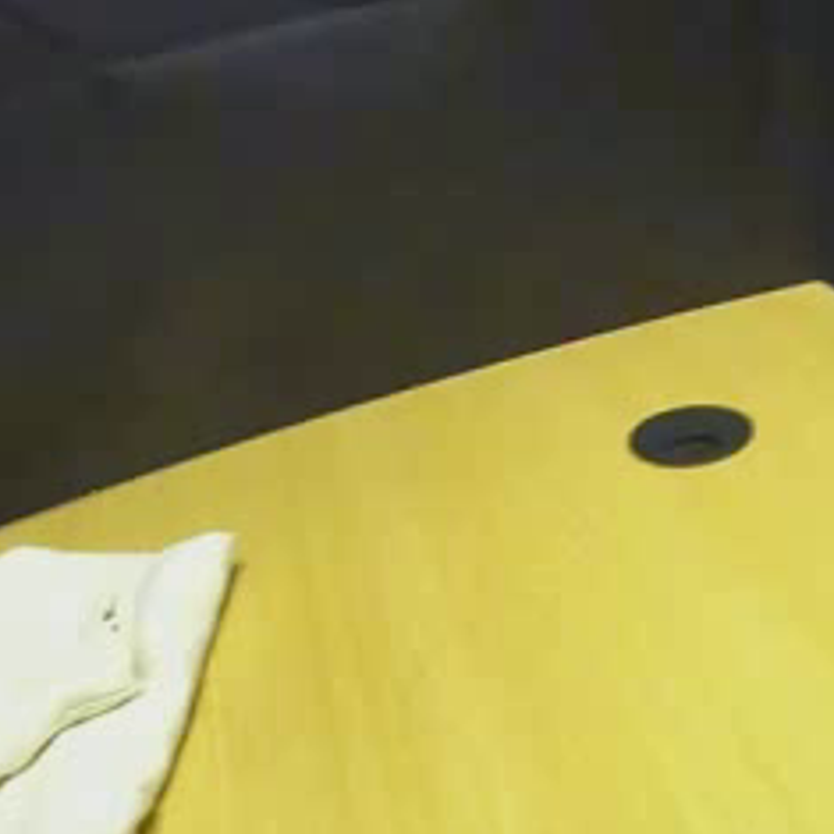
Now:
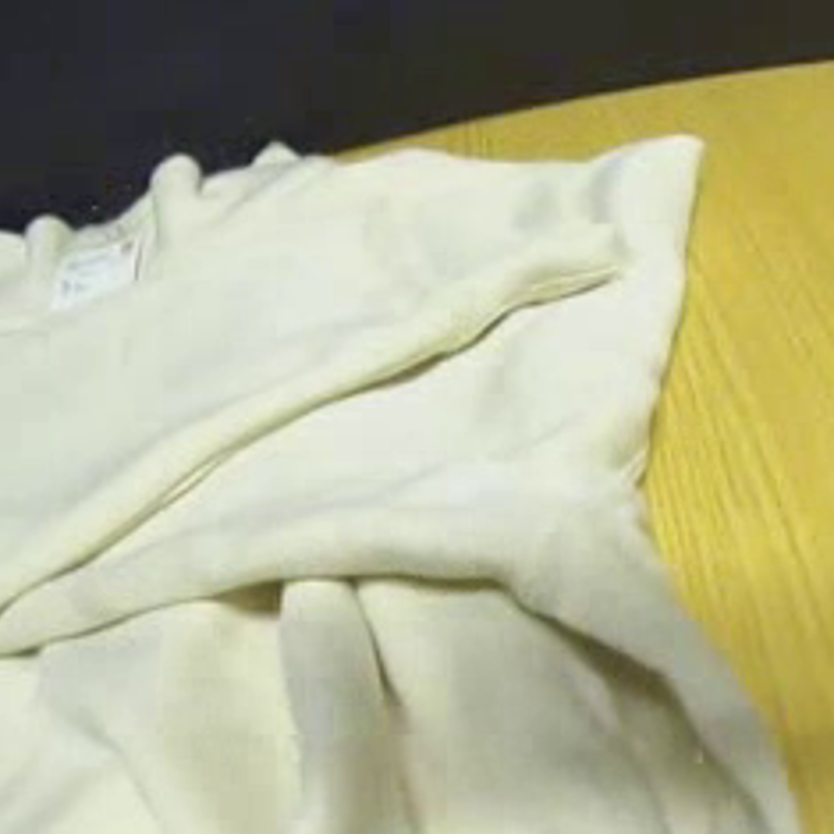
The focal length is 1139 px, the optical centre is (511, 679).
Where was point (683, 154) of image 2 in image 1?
[213, 552]
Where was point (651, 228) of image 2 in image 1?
[172, 639]
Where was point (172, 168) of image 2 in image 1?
out of view
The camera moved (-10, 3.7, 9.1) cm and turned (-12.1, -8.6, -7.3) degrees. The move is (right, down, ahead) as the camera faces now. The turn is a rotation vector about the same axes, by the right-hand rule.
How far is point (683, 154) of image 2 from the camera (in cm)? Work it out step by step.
Match in image 1: (213, 552)
Lens distortion: too large to triangulate
Depth by eye ≈ 36.2 cm
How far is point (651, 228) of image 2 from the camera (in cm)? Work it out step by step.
Match in image 1: (172, 639)
Lens distortion: too large to triangulate
Depth by eye ≈ 33.8 cm
